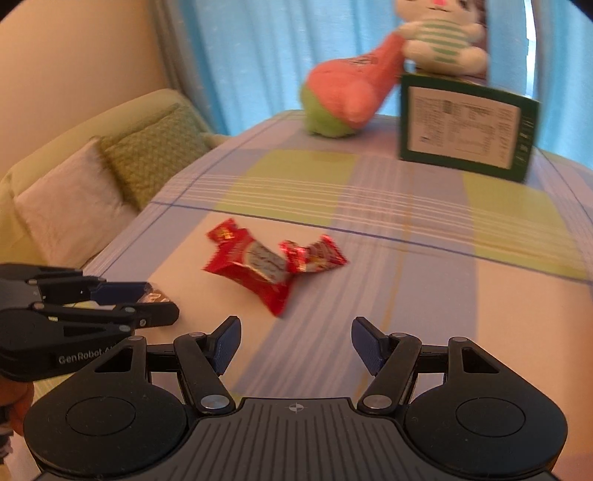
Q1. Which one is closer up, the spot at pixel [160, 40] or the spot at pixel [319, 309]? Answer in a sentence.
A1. The spot at pixel [319, 309] sits closer.

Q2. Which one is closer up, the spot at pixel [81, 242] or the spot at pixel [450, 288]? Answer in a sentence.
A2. The spot at pixel [450, 288] sits closer.

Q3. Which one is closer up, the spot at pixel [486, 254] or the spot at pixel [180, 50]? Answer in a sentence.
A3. The spot at pixel [486, 254] sits closer.

